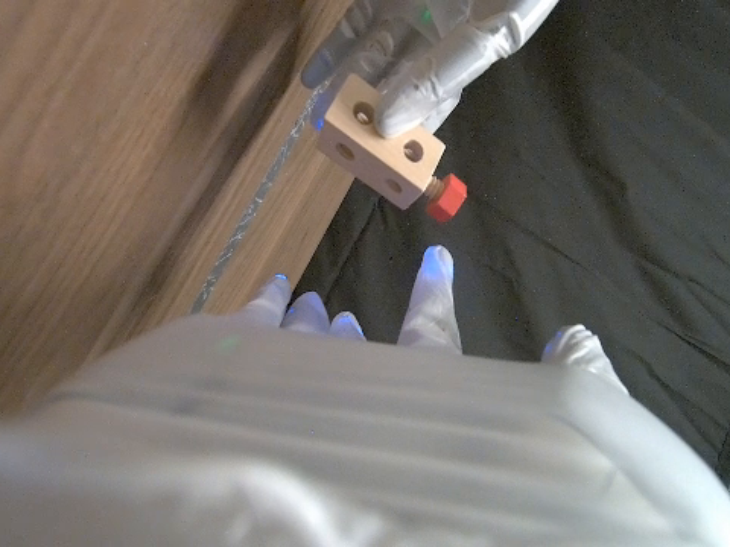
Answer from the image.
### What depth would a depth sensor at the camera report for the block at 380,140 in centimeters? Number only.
17.4

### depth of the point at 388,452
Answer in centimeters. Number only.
6.1

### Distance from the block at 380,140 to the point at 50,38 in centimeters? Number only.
12.7

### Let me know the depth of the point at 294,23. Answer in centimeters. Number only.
25.2

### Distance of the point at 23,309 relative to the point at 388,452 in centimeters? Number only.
19.6

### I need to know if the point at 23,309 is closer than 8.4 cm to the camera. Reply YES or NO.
NO

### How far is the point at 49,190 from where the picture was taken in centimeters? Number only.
15.6

